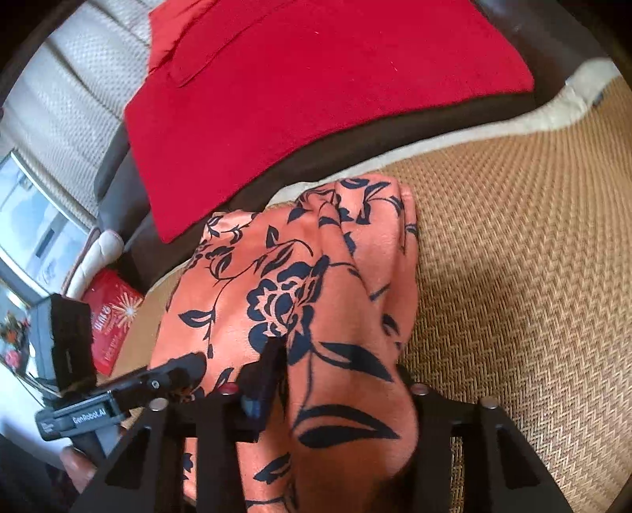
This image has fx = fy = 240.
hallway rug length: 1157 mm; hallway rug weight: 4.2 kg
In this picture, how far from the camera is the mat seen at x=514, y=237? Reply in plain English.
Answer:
From the viewpoint of this photo, the mat seen at x=514, y=237 is 0.144 meters away.
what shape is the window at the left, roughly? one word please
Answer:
rectangular
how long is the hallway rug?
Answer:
the hallway rug is 1157 mm long.
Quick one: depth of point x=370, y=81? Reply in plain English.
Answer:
Looking through the camera, point x=370, y=81 is about 0.306 meters away.
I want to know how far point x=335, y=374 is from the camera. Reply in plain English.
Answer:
Relative to the camera, point x=335, y=374 sits at a depth of 0.081 meters.
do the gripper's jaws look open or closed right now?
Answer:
the gripper looks open, with its jaws spread apart.
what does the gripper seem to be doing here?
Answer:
it seems to be picking up or handling a piece of floral fabric.
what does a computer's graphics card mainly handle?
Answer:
rendering images and video
